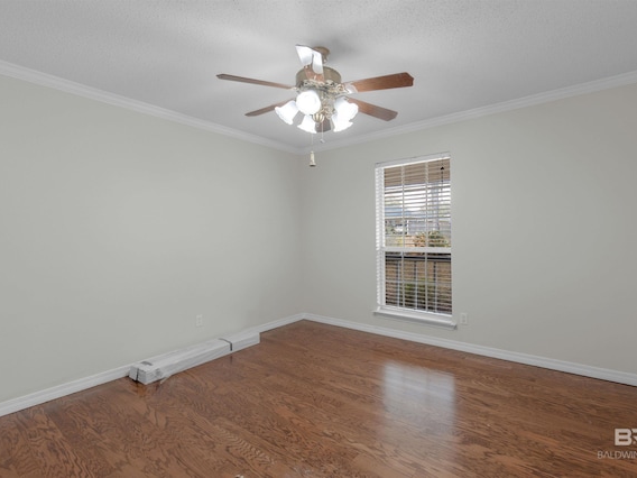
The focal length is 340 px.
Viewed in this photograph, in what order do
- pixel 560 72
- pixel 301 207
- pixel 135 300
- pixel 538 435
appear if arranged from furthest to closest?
pixel 301 207 > pixel 135 300 > pixel 560 72 > pixel 538 435

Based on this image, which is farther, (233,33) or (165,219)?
(165,219)

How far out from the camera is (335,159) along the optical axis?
462 centimetres

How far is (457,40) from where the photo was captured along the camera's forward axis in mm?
2169

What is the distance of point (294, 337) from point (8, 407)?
257 cm

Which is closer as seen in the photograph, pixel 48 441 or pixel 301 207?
pixel 48 441

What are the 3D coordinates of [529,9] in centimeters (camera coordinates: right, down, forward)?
(118, -128, 185)

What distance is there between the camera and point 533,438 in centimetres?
207

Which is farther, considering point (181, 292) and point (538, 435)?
point (181, 292)

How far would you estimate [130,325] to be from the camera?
3.23 metres

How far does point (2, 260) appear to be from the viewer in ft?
8.35

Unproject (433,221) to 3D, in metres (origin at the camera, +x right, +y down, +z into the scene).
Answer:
(1.34, -0.20, 3.88)

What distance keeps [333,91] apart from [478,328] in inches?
110

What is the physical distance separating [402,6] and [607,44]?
1512mm

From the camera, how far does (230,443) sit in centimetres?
214

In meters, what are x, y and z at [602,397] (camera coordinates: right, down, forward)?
(2.18, 1.22, 2.51)

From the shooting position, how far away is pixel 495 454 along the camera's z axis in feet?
6.34

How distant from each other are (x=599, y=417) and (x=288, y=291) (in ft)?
11.6

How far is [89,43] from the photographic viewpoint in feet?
7.41

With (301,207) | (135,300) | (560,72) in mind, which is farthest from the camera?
(301,207)

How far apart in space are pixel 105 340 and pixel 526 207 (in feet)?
13.3

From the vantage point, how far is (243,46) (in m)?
2.25

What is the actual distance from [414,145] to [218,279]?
109 inches
